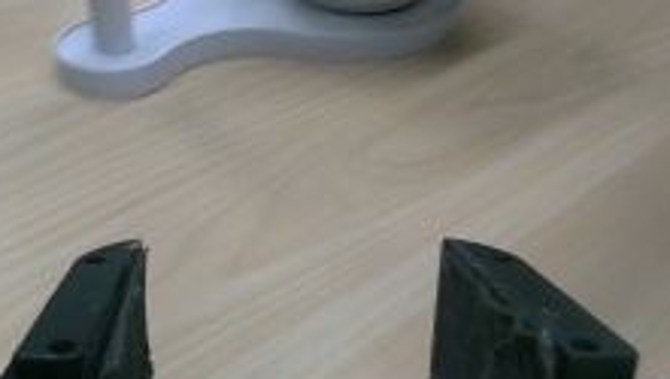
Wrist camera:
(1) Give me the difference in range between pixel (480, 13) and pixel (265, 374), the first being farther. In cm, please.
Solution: 21.4 centimetres farther.
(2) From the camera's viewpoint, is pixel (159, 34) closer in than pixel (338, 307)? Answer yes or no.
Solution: no
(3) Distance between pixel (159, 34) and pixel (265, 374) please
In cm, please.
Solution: Roughly 19.7 centimetres in a straight line.
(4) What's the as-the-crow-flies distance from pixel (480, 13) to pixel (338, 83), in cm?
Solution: About 12.4 centimetres.
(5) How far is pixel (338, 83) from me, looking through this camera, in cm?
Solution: The camera is 33.7 centimetres from pixel (338, 83).
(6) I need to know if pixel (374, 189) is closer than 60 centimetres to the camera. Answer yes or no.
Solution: yes
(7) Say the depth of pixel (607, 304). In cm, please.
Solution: Estimated at 24.4 centimetres.
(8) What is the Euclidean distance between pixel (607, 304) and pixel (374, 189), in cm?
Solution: That's roughly 9.5 centimetres.
